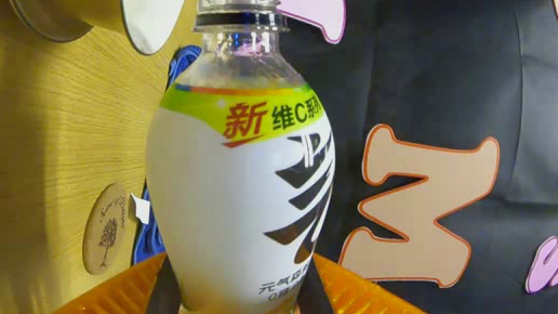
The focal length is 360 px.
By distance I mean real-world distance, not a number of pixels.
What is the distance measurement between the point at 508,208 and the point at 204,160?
855mm

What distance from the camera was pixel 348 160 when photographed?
67.3 cm

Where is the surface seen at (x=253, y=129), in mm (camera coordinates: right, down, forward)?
(-6, -7, 83)

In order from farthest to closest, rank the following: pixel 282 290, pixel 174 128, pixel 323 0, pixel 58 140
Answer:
pixel 323 0 → pixel 58 140 → pixel 282 290 → pixel 174 128

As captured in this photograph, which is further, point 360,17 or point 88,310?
point 360,17

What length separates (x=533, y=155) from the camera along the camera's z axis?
693mm

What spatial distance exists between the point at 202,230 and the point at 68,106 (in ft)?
0.52

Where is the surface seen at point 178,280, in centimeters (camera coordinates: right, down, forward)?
(-3.4, 5.2, 11.5)

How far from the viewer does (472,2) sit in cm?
60.4

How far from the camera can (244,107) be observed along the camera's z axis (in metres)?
0.08

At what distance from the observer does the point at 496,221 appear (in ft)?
2.28

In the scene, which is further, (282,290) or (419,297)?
(419,297)

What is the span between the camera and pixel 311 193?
95 millimetres

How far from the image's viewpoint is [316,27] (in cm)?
62.7

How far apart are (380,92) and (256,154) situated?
2.075 feet

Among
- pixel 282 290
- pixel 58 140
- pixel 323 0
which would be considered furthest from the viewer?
pixel 323 0

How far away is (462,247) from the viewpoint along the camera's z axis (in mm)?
681

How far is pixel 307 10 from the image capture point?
62.1 cm

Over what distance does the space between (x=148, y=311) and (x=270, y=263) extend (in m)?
0.04

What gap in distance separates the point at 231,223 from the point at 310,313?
0.166 ft

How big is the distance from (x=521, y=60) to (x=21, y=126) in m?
0.89

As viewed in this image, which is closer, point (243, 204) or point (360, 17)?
point (243, 204)

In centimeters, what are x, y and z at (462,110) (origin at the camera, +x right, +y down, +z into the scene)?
(40.0, -9.7, 67.1)
